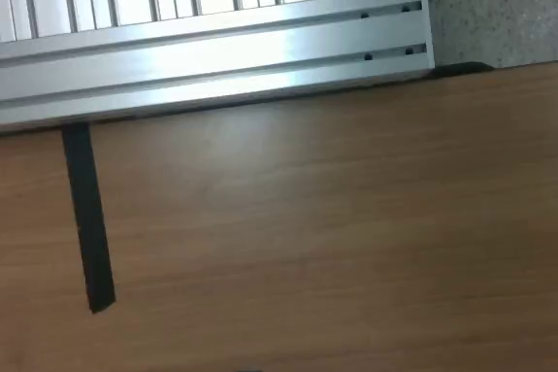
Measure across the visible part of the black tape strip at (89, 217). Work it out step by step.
Actual size ≈ 2.3 cm
Endpoints: (76, 220), (103, 215)
Size in pixels = √((103 − 76)² + (220 − 215)²) = 27 px
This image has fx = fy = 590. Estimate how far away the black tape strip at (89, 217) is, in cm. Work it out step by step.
Distance = focal length × actual size / size in pixels = 590 × 2.3 / 27 = 50.3 cm
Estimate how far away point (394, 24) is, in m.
0.454
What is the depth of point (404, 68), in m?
0.463
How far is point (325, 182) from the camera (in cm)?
49.5
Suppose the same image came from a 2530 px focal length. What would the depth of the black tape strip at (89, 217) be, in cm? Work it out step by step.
Distance = focal length × actual size / size in pixels = 2530 × 2.3 / 27 = 215.5 cm
